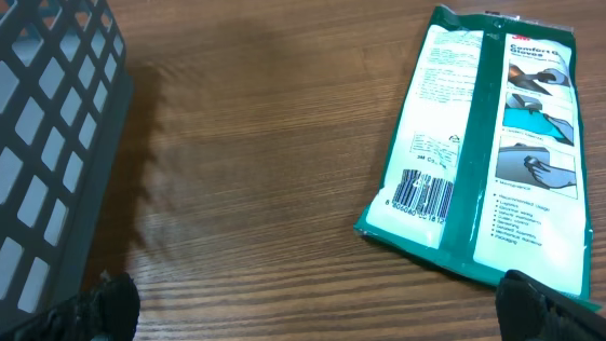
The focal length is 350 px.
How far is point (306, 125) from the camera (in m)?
0.304
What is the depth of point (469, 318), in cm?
20.2
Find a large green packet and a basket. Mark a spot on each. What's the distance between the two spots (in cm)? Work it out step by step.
Large green packet: pixel (477, 205), depth ≈ 22.7 cm
Basket: pixel (51, 79), depth ≈ 20.9 cm
Gap across the image ≈ 27.6 cm
Depth gap = 22.7 − 20.9 = 1.8 cm
Distance = √(gap across the image² + depth gap²) = √(27.6² + 1.8²) = 27.7 cm
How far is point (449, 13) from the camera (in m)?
0.370
